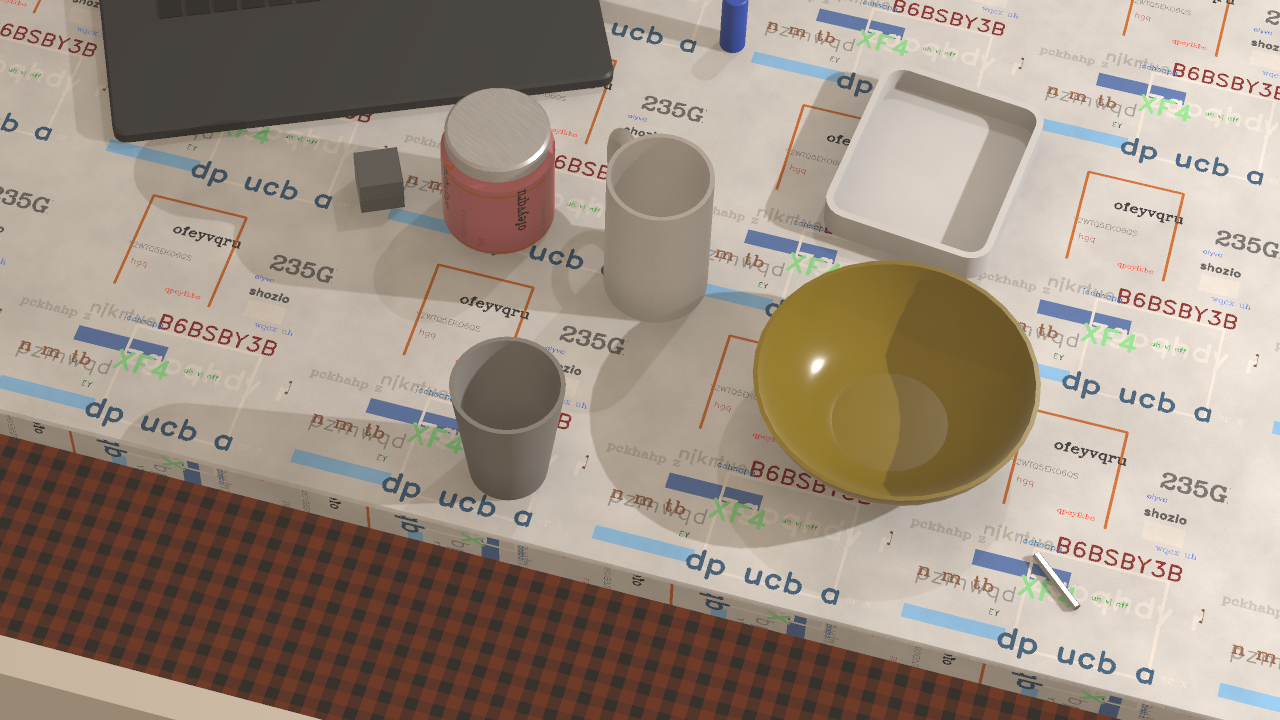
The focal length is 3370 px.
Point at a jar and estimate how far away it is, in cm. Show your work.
Position in the image: (498, 171)
Edges: (497, 88), (497, 253)
Span in pixels = 253 − 88 = 165 px
Real span ≈ 11.0 cm
Distance = focal length × real span / span in pixels = 3370 × 11.0 / 165 = 224.7 cm
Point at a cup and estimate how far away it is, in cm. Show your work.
Position in the image: (507, 401)
Edges: (495, 338), (533, 491)
Span in pixels = √((533 − 495)² + (491 − 338)²) = 158 px
Real span ≈ 10.3 cm
Distance = focal length × real span / span in pixels = 3370 × 10.3 / 158 = 219.7 cm
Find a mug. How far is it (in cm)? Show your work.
Position in the image: (646, 245)
Edges: (655, 322), (662, 134)
Span in pixels = √((662 − 655)² + (322 − 134)²) = 188 px
Real span ≈ 12.8 cm
Distance = focal length × real span / span in pixels = 3370 × 12.8 / 188 = 229.4 cm
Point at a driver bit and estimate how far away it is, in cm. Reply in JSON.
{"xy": [1056, 581], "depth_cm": 210.4}
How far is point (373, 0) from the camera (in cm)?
234.2
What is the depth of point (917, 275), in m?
2.178
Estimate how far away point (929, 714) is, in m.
2.814
